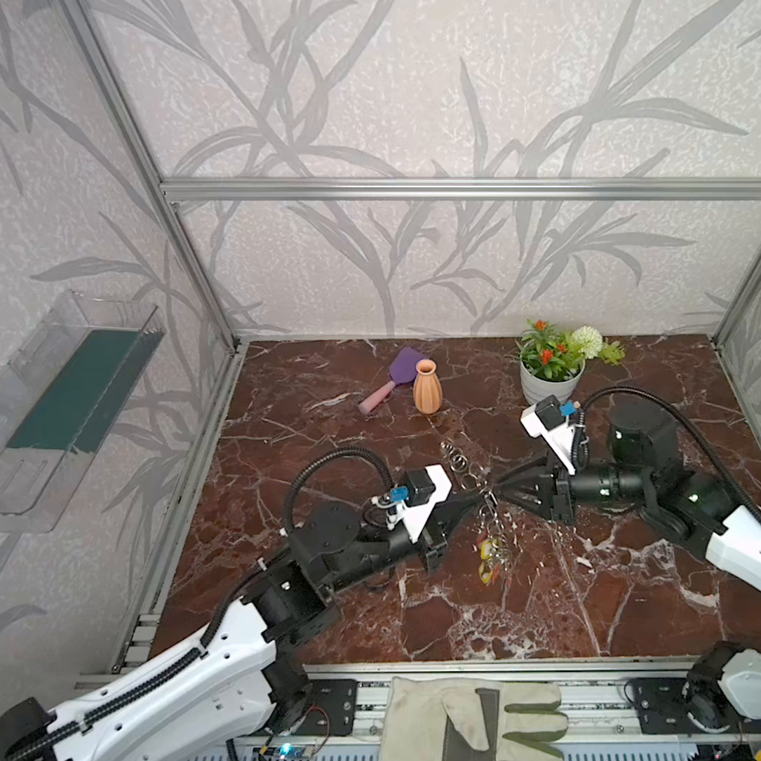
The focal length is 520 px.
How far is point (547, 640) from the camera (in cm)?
81.5
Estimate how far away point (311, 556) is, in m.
0.502
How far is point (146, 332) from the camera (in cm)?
75.1
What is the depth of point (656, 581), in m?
0.875
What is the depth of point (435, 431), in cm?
106.8
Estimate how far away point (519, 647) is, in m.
0.807
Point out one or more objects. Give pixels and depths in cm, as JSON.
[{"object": "orange ribbed vase", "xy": [428, 393], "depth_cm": 103.4}, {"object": "beige green work glove", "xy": [439, 739], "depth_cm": 72.4}]
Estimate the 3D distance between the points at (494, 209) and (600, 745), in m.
0.913
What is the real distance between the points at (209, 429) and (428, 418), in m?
0.473
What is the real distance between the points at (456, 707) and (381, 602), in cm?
19.4
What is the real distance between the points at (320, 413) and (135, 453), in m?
0.341
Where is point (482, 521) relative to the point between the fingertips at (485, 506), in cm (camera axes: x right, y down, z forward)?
-0.3, 2.3, 1.5
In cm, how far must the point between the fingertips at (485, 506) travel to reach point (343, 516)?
19.2
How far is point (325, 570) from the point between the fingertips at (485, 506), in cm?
21.0
